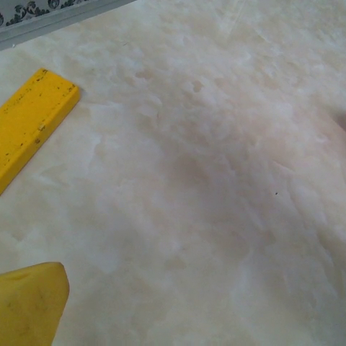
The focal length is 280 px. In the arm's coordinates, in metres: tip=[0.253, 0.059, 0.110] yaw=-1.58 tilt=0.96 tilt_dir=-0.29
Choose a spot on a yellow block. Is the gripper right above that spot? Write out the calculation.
Yellow block: pixel (26, 129)
Going straight down, the gripper lands at: (149, 294)
Error right in the picture ~ -0.091 m
Error up in the picture ~ 0.093 m
Picture right, in the arm's axes = (cos(yaw), sin(yaw)) = (cos(-1.58), sin(-1.58)) = (-0.009, -1.000)
Picture up, in the arm's axes = (-sin(yaw), cos(yaw)) = (1.000, -0.009)
Move = error right * picture right + error up * picture up = -0.091 * (-0.009, -1.000) + 0.093 * (1.000, -0.009) = (0.094, 0.090) m
Goal = tip + move = (0.253, 0.059) + (0.094, 0.090) = (0.347, 0.149) m
Length of the move = sqrt(0.094**2 + 0.090**2) = 0.130 m
Lined up (within 0.02 m)? 0.130 >= 0.02, so no
